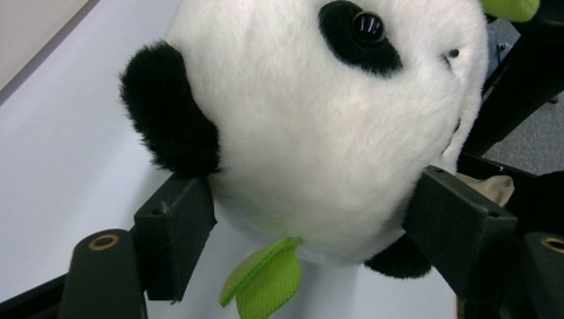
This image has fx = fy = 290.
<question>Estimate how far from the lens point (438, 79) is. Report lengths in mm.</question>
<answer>70 mm</answer>
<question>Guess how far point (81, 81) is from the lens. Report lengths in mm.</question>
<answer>208 mm</answer>
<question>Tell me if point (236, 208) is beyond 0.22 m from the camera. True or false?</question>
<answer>False</answer>
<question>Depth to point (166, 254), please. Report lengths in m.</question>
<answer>0.066 m</answer>
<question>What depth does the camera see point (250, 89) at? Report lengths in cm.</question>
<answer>6.8 cm</answer>
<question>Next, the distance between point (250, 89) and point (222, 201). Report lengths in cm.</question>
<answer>4.1 cm</answer>
